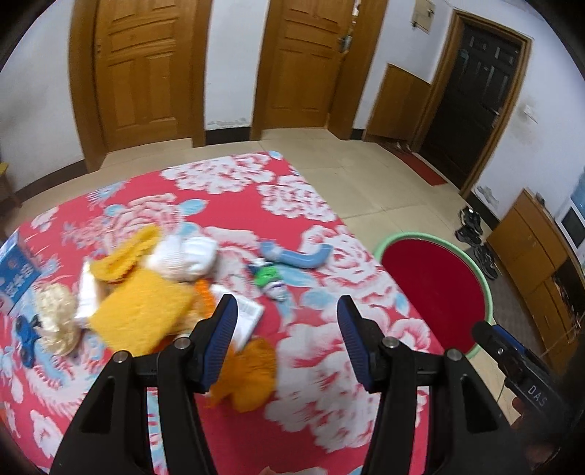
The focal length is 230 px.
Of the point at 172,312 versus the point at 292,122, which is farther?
the point at 292,122

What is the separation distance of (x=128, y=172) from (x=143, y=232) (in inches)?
57.79

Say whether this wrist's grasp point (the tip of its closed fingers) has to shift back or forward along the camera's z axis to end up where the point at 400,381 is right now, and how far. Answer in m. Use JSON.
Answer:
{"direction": "back", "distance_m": 0.076}

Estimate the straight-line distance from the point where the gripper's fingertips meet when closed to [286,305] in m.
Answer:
0.080

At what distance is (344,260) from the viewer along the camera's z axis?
10.01 inches

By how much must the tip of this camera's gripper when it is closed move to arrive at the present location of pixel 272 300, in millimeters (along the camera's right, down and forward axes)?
(-16, 21, 77)

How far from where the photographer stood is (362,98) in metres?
1.678

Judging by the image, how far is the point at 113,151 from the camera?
4.412 ft

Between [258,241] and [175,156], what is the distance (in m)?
1.474

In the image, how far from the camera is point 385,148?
2080 millimetres

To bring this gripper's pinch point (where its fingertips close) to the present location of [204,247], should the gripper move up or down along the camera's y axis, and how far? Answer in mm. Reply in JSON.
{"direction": "up", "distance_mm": 30}

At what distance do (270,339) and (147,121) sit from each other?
6.199ft

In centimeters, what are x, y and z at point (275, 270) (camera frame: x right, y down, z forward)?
(-1.4, 2.7, 21.1)

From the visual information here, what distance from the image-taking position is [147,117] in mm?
1292

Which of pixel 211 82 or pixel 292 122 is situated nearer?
pixel 211 82

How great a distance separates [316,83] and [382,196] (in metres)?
1.245

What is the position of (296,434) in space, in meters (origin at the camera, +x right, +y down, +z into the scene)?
(0.005, 0.152, 0.129)

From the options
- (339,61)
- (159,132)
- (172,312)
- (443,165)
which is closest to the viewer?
(172,312)

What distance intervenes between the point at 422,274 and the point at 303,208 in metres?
0.294

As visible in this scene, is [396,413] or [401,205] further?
[401,205]

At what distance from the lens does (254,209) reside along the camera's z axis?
0.290 m

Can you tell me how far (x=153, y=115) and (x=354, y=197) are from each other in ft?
5.318

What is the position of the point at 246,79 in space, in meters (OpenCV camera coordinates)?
(-0.299, -1.124, 1.242)

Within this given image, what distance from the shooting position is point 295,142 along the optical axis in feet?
5.700

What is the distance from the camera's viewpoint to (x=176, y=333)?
5.50 inches

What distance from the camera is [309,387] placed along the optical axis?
0.158 metres

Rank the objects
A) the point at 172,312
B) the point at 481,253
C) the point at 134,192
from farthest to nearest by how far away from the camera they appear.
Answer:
the point at 481,253, the point at 134,192, the point at 172,312
